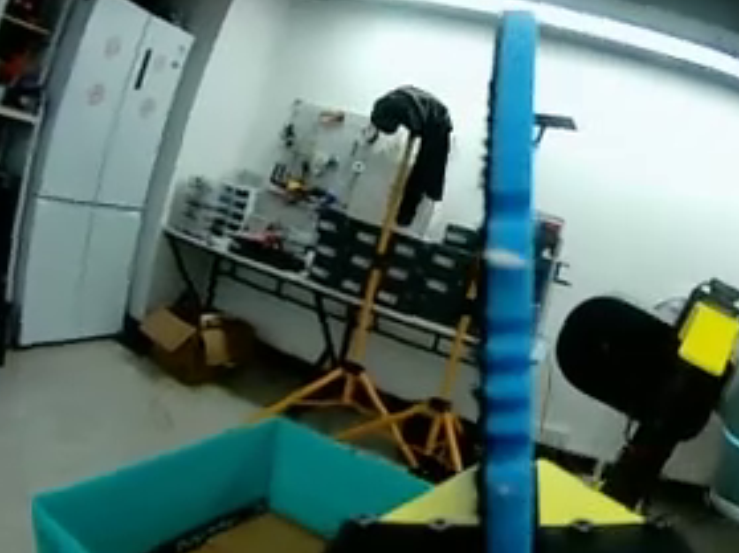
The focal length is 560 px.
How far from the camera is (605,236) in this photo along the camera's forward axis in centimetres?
279.5

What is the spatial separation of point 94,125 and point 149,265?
37.34 inches

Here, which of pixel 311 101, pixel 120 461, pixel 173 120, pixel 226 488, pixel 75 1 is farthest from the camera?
pixel 311 101

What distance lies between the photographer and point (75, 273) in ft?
9.195

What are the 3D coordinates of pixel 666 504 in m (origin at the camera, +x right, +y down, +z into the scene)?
(1.629, 1.343, 2.677)

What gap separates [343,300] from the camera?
9.751 feet

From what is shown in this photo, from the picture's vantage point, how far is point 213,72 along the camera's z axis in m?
3.175

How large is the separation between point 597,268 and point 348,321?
1.457 meters

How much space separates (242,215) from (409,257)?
117.7 cm

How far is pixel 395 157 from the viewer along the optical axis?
10.370ft

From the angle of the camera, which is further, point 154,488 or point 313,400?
point 313,400

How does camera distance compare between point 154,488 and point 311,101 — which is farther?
point 311,101

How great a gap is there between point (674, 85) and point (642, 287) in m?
1.174

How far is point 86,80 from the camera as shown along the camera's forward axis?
2453mm

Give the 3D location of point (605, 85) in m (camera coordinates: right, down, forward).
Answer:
(1.288, -1.091, 2.809)

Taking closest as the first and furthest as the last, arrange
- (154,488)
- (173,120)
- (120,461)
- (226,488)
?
(154,488)
(226,488)
(120,461)
(173,120)

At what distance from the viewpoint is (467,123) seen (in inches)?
122.88

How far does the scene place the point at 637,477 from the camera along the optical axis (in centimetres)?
27.6

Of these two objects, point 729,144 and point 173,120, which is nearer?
point 729,144

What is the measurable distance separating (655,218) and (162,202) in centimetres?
283.2

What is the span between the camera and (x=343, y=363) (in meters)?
2.920

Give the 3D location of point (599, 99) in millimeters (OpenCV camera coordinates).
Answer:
(1256, -1009, 2819)

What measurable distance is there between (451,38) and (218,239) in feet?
6.124
